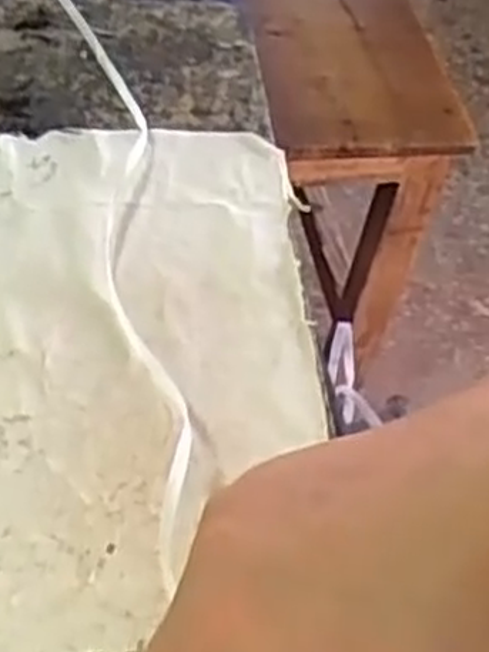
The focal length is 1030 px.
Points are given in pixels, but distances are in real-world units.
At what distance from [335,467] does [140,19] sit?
27.9cm

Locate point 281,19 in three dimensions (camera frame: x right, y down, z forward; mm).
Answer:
(32, -263, 876)

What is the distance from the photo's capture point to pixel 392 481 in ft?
0.757

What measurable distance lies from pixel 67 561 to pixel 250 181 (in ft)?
0.561

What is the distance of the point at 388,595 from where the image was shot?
218mm

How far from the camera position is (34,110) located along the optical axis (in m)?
0.410

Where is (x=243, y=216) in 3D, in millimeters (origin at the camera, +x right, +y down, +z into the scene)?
(-1, -42, 390)

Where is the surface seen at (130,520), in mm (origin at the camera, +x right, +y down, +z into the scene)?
(-34, 57, 309)

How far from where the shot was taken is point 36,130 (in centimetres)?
40.1

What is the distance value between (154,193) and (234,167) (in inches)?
1.42

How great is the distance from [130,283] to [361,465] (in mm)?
146

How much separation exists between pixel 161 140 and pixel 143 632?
19.8 cm

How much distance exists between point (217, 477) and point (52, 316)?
80 mm

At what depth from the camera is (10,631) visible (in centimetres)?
28.3

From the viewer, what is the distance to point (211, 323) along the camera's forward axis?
1.171 ft

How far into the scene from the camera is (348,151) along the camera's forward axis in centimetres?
79.2

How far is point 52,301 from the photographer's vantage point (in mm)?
352

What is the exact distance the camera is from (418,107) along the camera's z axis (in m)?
0.822
